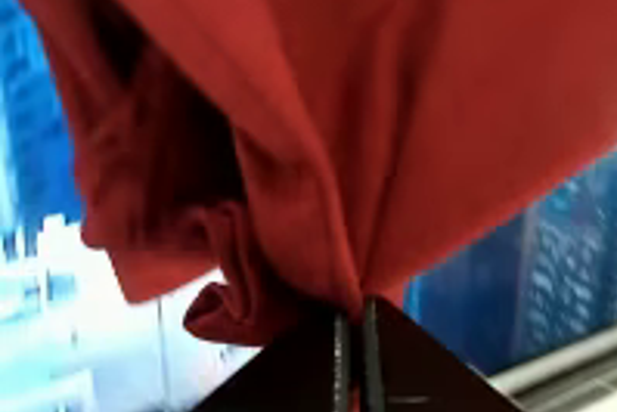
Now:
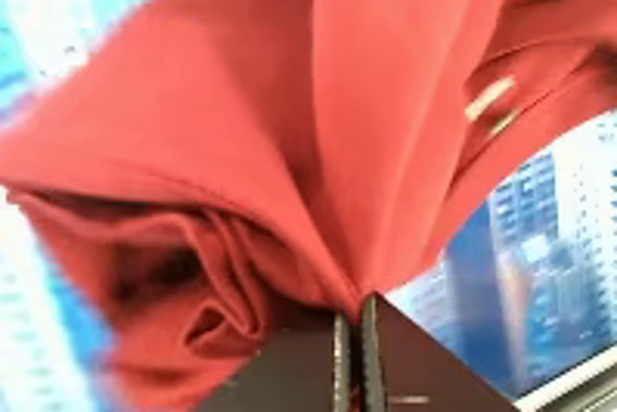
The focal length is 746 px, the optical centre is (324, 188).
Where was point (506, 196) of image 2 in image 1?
hidden
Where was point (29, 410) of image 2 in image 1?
out of view
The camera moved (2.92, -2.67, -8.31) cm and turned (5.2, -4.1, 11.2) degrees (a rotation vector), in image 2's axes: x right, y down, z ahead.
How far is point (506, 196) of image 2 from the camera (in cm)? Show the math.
Match in image 1: hidden, so can't triangulate
Depth ≈ 43.0 cm
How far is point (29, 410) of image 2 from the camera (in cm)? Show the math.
Match in image 1: out of view, so can't triangulate
Depth ≈ 28.8 cm
